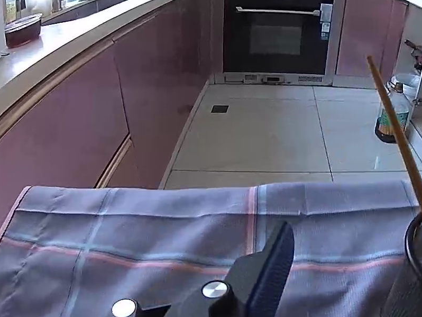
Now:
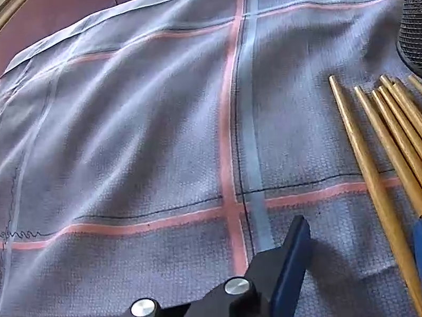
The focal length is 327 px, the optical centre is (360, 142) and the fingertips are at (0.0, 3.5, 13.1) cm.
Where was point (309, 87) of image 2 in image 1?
out of view
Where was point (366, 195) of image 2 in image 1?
out of view
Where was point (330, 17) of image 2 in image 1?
[327, 283]
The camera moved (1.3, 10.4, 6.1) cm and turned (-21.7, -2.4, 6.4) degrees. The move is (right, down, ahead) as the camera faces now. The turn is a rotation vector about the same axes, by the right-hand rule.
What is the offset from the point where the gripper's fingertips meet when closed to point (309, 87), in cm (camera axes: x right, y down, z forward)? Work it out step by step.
In image 1: out of view, so can't triangulate
Depth ≈ 17.2 cm
Right of the camera = (x − centre x) × depth ÷ focal length = (309 − 360) × 17.2 ÷ 327 = -2.7 cm
Down from the camera = (y − centre y) × depth ÷ focal length = (87 − 142) × 17.2 ÷ 327 = -2.9 cm
Offset = (right, down, depth) − fingertips = (-2.7, -2.9, 17.2) − (0.0, 3.5, 13.1) = (-2.7, -6.4, 4.1) cm
Between the fingers? no
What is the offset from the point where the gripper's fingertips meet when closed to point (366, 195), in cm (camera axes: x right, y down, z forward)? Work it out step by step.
In image 1: out of view, so can't triangulate
Depth ≈ 13.6 cm
Right of the camera = (x − centre x) × depth ÷ focal length = (366 − 360) × 13.6 ÷ 327 = 0.2 cm
Down from the camera = (y − centre y) × depth ÷ focal length = (195 − 142) × 13.6 ÷ 327 = 2.2 cm
Offset = (right, down, depth) − fingertips = (0.2, 2.2, 13.6) − (0.0, 3.5, 13.1) = (0.2, -1.3, 0.5) cm
Between the fingers? maybe
